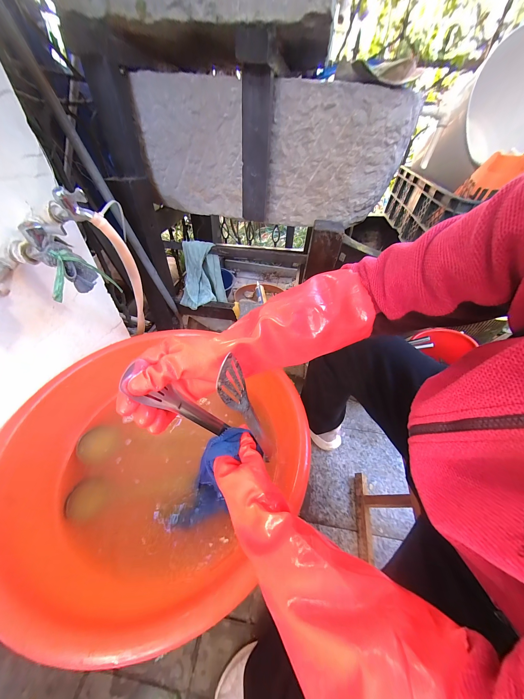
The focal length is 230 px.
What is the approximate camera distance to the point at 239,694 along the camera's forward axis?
0.41 metres

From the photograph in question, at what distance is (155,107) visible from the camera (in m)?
0.62

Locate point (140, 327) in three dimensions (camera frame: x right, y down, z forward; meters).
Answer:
(-0.393, -0.072, 0.741)

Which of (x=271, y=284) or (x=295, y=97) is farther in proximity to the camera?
(x=271, y=284)

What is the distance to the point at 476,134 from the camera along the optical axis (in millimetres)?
759

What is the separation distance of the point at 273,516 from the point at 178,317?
874 mm

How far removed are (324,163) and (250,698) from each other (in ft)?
3.54

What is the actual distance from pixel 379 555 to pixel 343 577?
1.773 ft

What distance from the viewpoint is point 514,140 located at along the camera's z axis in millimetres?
769

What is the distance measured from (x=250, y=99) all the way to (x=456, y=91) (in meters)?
1.66

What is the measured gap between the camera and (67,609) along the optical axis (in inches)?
11.54

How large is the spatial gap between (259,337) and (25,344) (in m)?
0.53

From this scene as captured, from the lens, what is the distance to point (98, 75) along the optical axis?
0.55 metres

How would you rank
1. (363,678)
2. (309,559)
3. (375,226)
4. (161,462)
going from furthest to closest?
(375,226) → (161,462) → (309,559) → (363,678)

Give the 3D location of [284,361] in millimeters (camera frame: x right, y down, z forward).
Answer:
(30, 16, 310)

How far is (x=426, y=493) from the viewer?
224 millimetres

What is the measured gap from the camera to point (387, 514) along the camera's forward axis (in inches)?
25.60

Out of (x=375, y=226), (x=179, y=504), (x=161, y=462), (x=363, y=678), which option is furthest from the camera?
(x=375, y=226)

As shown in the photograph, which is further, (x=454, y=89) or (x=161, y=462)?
(x=454, y=89)

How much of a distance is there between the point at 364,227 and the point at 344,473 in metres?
1.13

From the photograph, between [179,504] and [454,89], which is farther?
[454,89]

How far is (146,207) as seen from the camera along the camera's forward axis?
732 millimetres

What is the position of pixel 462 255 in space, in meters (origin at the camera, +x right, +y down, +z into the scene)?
(0.179, -0.083, 0.204)
